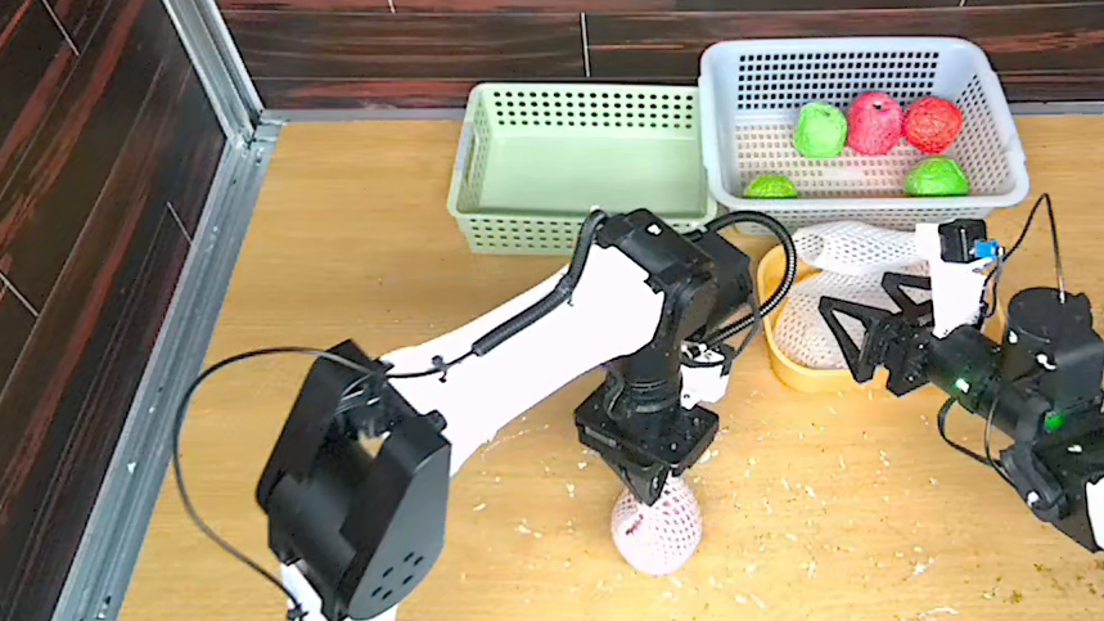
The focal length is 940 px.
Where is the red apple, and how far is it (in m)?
(931, 126), 1.124 m
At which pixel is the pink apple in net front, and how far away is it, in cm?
(875, 122), 112.1 cm
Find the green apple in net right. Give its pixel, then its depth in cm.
(821, 131), 112.9 cm
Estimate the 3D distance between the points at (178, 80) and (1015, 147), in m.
0.98
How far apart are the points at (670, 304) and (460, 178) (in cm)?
50.2
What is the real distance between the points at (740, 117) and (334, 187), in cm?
51.8
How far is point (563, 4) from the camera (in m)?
1.12
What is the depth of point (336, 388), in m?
0.49
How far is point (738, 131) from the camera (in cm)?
119.7
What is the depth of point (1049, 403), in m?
0.66
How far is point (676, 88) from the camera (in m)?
1.14
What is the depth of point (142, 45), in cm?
102.9
